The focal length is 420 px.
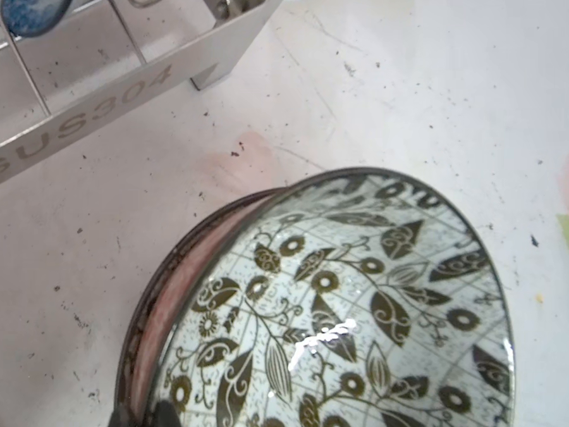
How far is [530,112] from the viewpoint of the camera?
0.943 feet

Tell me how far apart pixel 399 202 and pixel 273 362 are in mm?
65

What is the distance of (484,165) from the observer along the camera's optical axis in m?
0.265

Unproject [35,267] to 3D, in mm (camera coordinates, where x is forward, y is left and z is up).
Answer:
(146, 95, -20)

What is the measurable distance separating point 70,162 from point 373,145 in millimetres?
148

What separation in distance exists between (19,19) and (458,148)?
221mm

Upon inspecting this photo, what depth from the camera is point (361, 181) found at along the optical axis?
5.21 inches

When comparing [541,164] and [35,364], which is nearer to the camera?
[35,364]

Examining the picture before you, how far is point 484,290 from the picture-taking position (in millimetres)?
162

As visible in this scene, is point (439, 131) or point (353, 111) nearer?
point (353, 111)

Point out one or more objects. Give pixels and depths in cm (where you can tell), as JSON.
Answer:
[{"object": "black-and-white floral bowl", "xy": [341, 363], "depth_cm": 16.8}, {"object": "pink-edged bowl", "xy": [152, 300]}]

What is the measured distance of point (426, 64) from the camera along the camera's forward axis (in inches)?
10.20

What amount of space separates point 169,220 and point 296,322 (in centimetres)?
6.2

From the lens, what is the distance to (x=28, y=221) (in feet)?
0.483

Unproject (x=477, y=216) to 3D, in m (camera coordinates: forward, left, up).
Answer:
(0.257, -0.089, -0.001)

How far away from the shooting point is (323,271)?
0.531 ft

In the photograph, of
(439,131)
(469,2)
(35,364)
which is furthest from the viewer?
(469,2)

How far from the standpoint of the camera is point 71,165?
159mm
